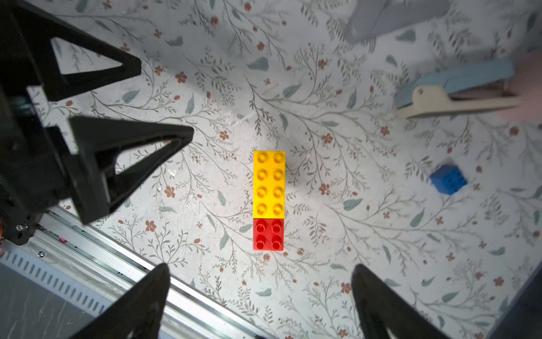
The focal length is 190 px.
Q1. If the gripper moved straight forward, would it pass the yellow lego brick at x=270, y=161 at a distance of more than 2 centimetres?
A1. no

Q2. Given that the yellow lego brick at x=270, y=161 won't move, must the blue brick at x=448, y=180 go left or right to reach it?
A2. left

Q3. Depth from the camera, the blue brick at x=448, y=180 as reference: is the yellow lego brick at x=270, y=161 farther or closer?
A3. closer

